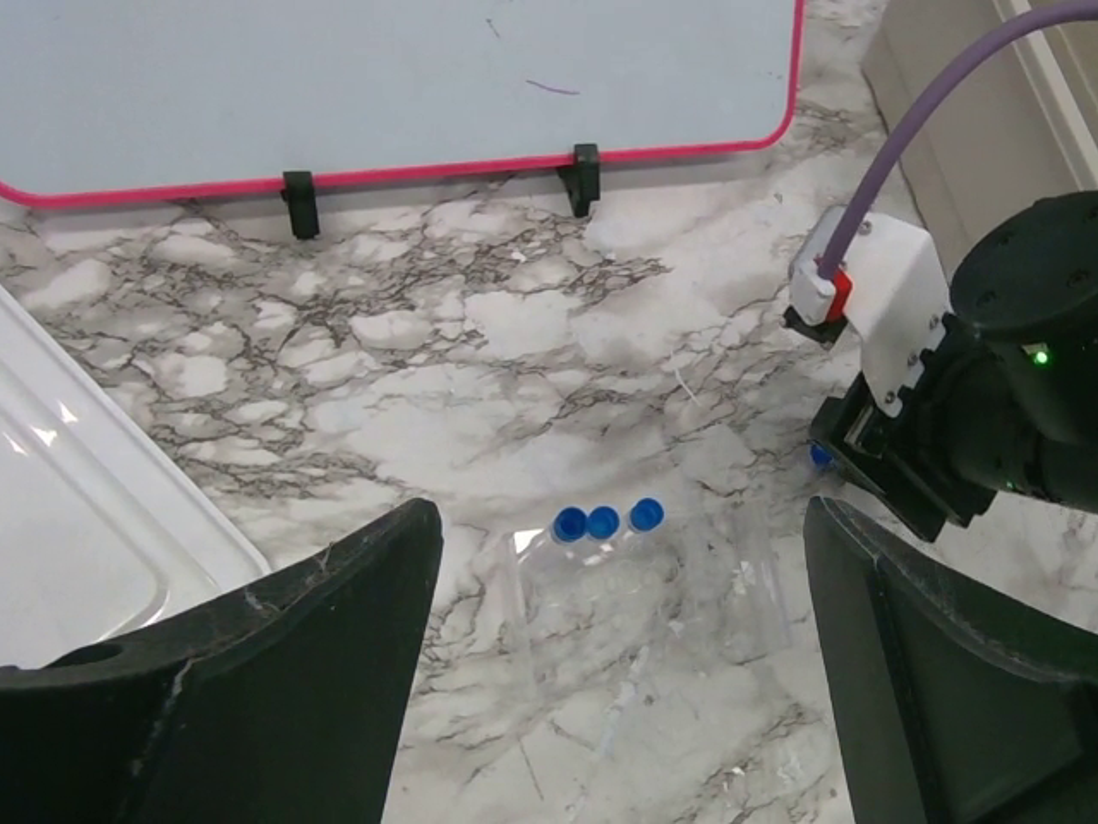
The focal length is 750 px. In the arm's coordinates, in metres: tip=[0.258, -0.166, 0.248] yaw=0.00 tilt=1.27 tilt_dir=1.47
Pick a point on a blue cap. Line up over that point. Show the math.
Blue cap: at (647, 514)
Where the gripper would land: (493, 633)
Error right in the picture ≈ 0.050 m
Error up in the picture ≈ 0.041 m
Picture right, in the arm's axes = (cos(yaw), sin(yaw)) = (cos(0.00), sin(0.00)) = (1.000, 0.000)
Picture up, in the arm's axes = (-sin(yaw), cos(yaw)) = (0.000, 1.000)
Move = error right · picture right + error up · picture up = 0.050 · (1.000, 0.000) + 0.041 · (0.000, 1.000) = (0.050, 0.041) m
New position = tip + move = (0.258, -0.166) + (0.050, 0.041) = (0.308, -0.125) m
Distance to move = √(0.050² + 0.041²) = 0.065 m
Lined up before the move (within 0.02 m)? 0.065 ≥ 0.02, so no
